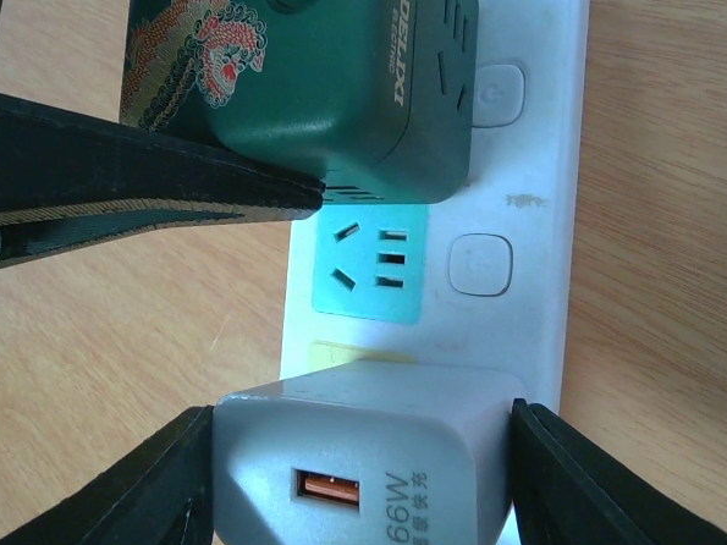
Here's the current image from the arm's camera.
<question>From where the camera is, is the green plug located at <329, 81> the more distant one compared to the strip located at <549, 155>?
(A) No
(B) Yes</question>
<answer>(A) No</answer>
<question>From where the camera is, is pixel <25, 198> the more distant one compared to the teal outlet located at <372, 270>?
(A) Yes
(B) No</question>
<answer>(B) No</answer>
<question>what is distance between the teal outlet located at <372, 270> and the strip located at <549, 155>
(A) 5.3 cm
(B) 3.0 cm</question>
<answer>(A) 5.3 cm</answer>
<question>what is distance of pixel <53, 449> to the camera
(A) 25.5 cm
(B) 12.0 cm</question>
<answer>(A) 25.5 cm</answer>
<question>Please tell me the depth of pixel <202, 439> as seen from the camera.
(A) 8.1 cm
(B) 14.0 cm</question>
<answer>(A) 8.1 cm</answer>
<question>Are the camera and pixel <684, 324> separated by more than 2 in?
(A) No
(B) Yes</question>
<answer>(B) Yes</answer>
